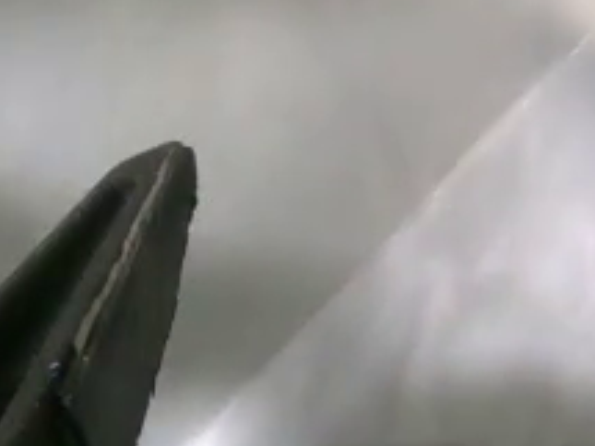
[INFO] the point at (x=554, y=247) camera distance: 92.2cm
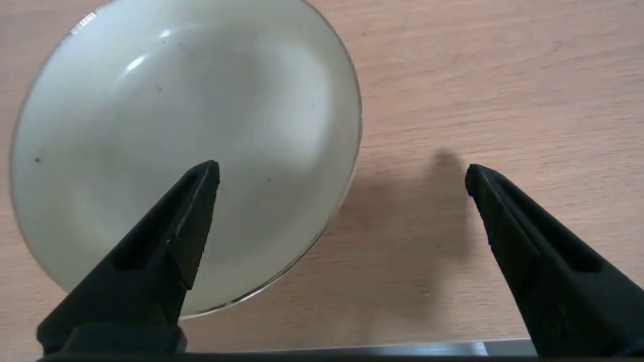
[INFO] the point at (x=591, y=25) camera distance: 13.4cm
